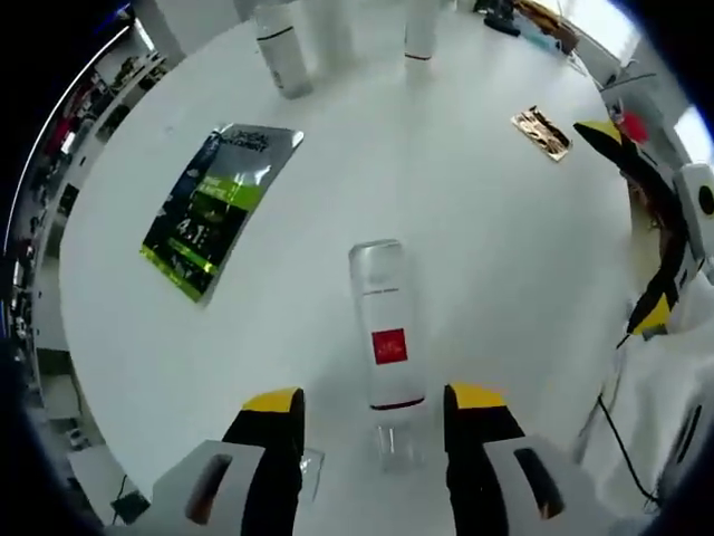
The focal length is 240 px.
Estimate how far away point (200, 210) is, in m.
0.154
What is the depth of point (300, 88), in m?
0.181
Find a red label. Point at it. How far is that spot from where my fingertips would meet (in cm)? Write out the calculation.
Where the fingertips would meet: at (363, 373), depth ≈ 12.4 cm
Red label: at (391, 345), depth ≈ 10.4 cm
Forward = object depth - fingertip depth = 10.4 - 12.4 = -2.0 cm
Right of the fingertips ≈ 1.3 cm
Down from the fingertips ≈ -2.2 cm
Straight-line distance = √(forward² + right² + down²) = √((-2.0)² + 1.3² + (-2.2)²) = 3.2 cm
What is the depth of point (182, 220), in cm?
15.3
